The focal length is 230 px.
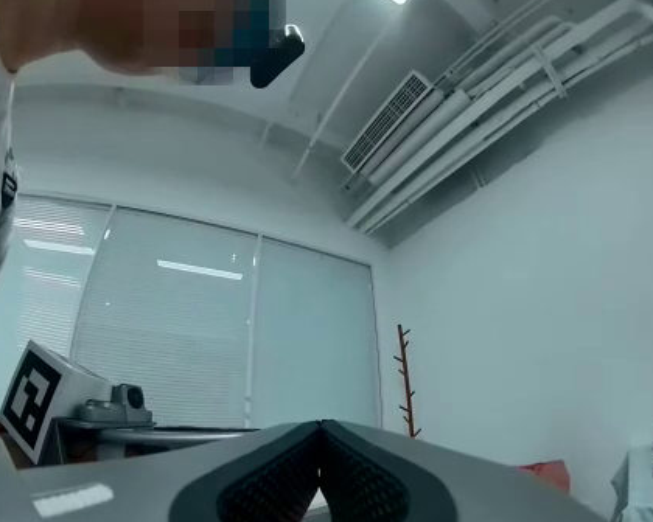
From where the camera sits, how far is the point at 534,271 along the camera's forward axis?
118.6 cm

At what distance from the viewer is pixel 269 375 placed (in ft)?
4.381

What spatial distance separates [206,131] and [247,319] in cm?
177.3

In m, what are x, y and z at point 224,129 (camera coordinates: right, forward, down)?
(-0.948, 2.081, -1.281)

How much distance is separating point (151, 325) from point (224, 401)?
0.616m

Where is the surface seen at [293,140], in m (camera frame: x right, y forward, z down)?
(-0.332, 2.333, -1.231)

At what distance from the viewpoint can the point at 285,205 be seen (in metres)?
2.011

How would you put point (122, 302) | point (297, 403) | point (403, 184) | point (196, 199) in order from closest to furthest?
point (122, 302), point (297, 403), point (196, 199), point (403, 184)

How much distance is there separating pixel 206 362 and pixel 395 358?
1.372 meters

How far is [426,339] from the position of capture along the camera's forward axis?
1750 mm

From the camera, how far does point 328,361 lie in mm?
1583

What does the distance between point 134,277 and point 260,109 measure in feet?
5.254

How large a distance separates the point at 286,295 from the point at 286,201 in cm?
86.5

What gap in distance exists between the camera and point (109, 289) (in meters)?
1.084

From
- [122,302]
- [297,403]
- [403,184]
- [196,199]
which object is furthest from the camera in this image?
[403,184]

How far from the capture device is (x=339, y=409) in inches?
57.11

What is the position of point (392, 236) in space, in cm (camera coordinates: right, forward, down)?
(69.9, 248.7, -26.8)

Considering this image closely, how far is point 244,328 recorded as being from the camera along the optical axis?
55.09 inches

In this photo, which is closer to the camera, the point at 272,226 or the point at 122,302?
the point at 122,302

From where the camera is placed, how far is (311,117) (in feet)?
6.373

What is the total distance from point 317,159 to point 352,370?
2141mm

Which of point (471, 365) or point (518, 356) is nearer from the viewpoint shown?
point (518, 356)

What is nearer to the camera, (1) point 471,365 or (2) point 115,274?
(2) point 115,274
